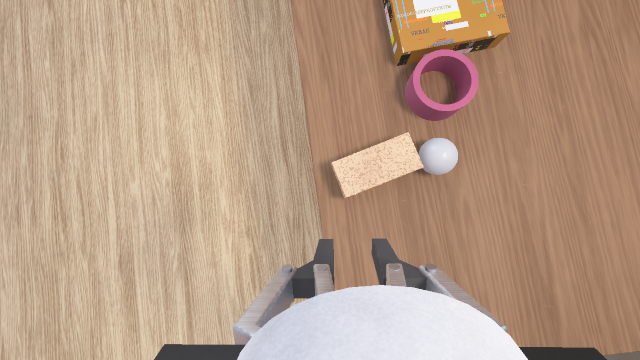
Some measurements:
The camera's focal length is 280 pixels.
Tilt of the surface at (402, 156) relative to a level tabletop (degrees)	0
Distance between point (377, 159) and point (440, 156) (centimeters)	8.9
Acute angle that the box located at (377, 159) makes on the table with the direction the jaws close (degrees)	21
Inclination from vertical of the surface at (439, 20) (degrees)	90
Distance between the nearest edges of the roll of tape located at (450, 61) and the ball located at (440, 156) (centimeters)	3.7
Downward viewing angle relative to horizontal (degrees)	84
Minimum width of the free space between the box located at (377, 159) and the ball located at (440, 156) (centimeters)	0.5
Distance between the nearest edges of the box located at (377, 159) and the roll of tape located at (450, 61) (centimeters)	5.0
